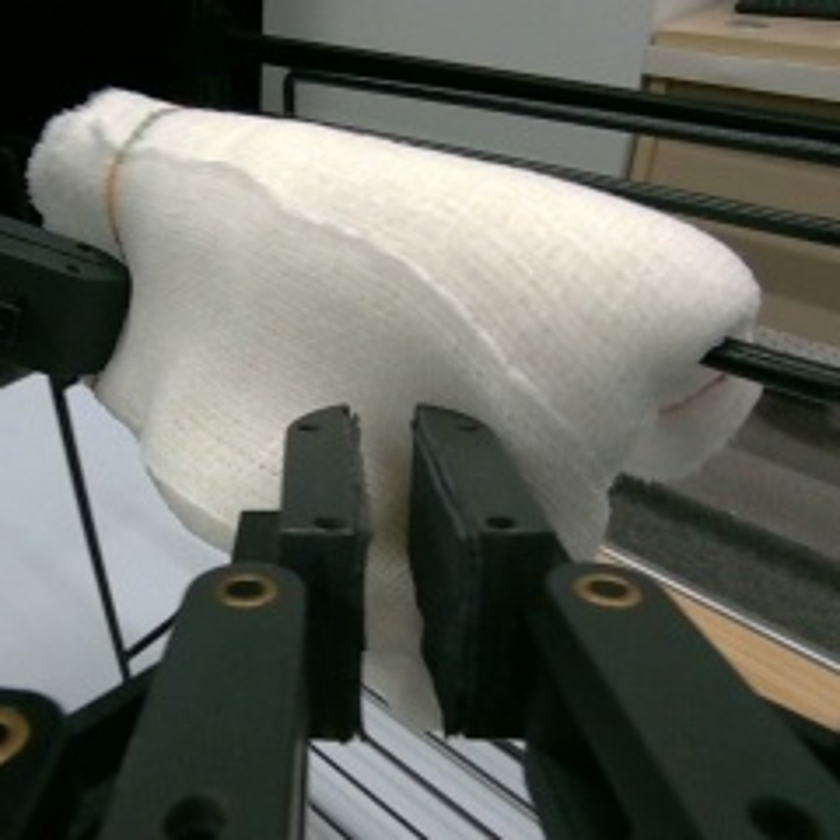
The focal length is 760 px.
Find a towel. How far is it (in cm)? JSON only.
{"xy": [376, 274], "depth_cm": 11.7}
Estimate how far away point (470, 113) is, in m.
1.380
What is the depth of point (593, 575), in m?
0.066
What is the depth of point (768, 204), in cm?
116.5
